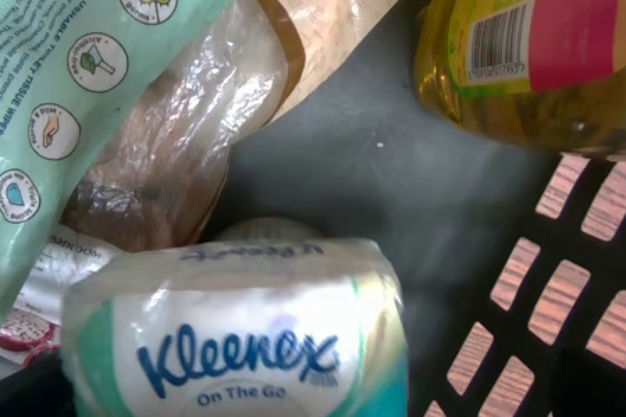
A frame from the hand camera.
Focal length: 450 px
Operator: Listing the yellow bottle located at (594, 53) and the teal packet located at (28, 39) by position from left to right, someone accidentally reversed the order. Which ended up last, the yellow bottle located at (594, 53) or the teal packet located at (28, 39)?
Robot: the teal packet
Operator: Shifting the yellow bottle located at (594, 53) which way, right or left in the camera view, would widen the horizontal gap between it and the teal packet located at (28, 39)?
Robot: right
